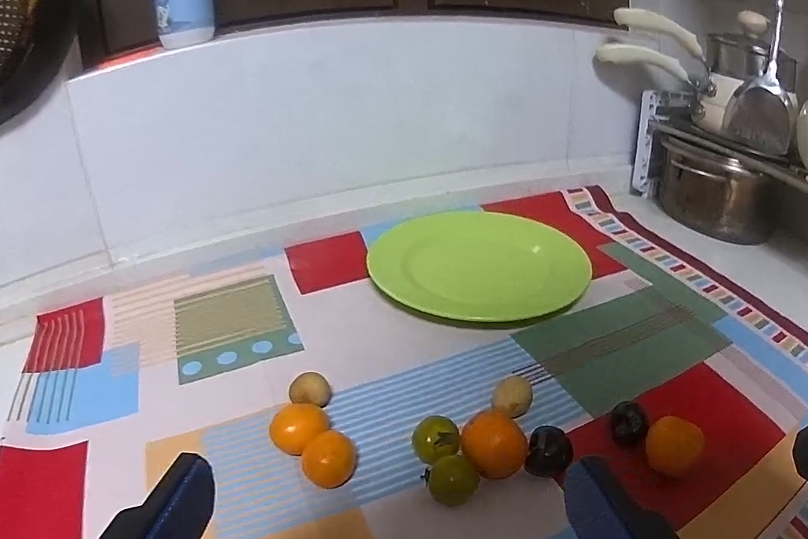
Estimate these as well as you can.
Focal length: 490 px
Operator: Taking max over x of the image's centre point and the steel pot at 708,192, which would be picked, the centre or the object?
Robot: the object
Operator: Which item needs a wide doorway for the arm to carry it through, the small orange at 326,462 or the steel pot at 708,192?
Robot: the steel pot
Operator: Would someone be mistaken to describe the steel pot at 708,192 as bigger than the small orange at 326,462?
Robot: no
